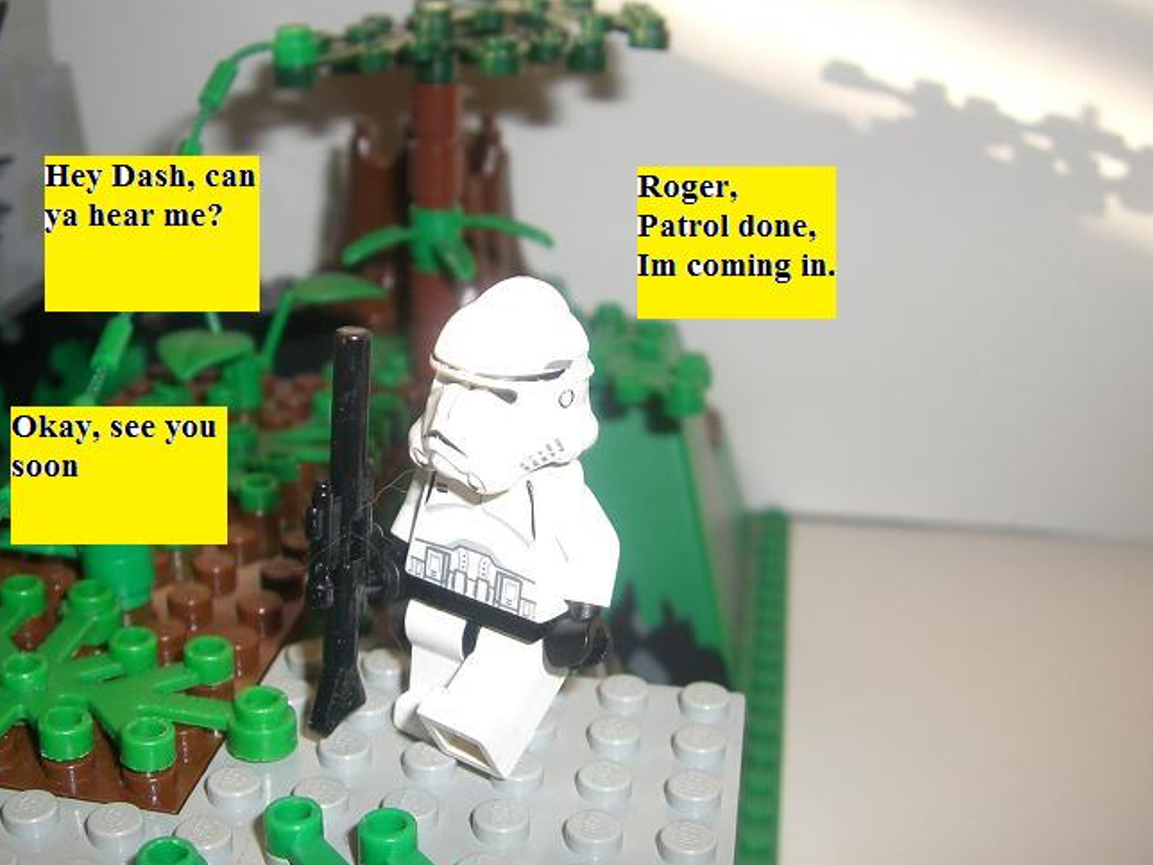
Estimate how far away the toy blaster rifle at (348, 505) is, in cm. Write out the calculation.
Edge pixels: (353, 326), (350, 714)
Physical span ≈ 3.5 cm
Span in pixels = sqrt((353 - 350)^2 + (714 - 326)^2) = 388 px
Focal length ≈ 1510 px
Depth = focal length * physical span / span in pixels = 1510 * 3.5 / 388 = 13.6 cm
